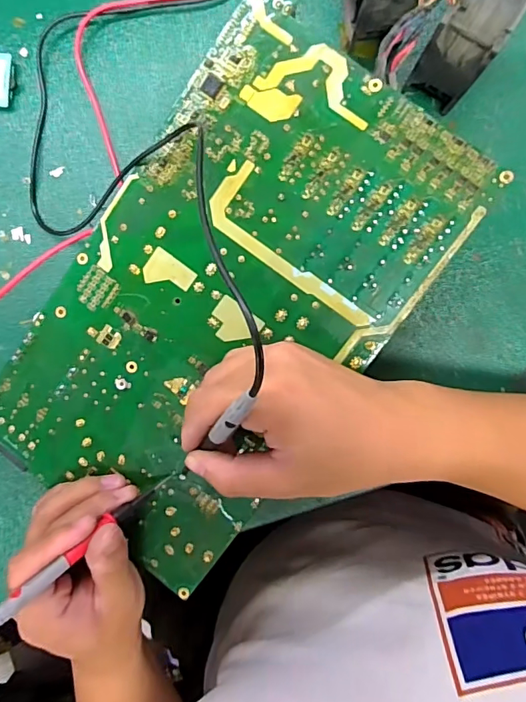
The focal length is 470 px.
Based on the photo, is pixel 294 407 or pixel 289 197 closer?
pixel 294 407

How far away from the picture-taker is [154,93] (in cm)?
34.2

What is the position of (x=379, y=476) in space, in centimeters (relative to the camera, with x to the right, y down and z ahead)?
(5.7, 6.1, 23.8)

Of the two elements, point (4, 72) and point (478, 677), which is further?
point (4, 72)

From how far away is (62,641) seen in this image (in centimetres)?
27.5

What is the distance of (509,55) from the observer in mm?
339

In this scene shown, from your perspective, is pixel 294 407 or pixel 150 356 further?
pixel 150 356

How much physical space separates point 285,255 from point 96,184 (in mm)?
163

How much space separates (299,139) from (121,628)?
32.5 cm

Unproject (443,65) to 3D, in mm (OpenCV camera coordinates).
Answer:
(114, -181, 293)

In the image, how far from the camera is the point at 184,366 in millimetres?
309

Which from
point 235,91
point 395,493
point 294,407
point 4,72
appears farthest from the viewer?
point 395,493

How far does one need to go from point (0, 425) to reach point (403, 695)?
292 mm

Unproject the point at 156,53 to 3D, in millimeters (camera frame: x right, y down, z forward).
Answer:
(-81, -226, 340)

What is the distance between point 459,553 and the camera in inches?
12.78

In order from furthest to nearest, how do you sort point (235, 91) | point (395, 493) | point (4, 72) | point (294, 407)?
point (395, 493), point (4, 72), point (235, 91), point (294, 407)

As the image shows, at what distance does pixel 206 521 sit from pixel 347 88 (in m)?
0.290

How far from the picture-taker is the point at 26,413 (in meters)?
0.324

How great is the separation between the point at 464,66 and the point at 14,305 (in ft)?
1.147

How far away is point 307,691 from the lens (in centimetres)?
28.4

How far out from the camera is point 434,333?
35.1 centimetres

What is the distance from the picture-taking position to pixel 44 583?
0.842 ft

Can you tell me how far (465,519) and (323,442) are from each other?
0.296 m
